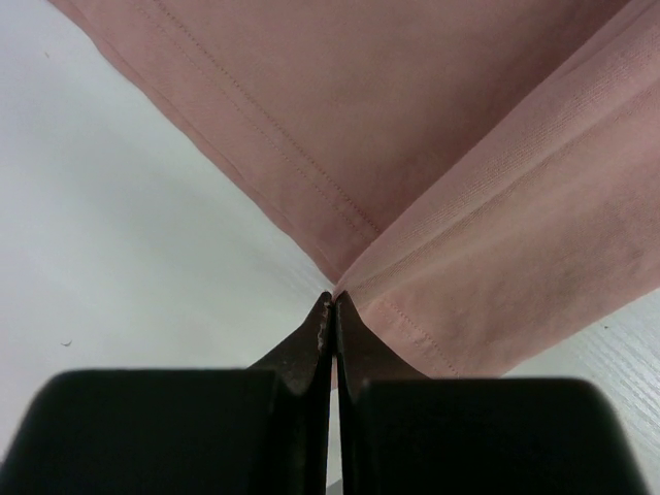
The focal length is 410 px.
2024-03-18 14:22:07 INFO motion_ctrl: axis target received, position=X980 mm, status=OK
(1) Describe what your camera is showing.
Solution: Two black gripper fingers are pinching a piece of dusty pink fabric with stitched seams, over a pale white surface.
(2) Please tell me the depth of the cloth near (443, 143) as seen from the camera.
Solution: 14.9 cm.
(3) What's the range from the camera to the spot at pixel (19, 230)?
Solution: 22.1 cm.
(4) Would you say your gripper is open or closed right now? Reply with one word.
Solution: Closed
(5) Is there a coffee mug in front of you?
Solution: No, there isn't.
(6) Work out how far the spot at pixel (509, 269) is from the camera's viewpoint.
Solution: 16.5 cm.
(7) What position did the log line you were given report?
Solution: X980 mm
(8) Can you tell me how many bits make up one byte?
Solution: Eight bits
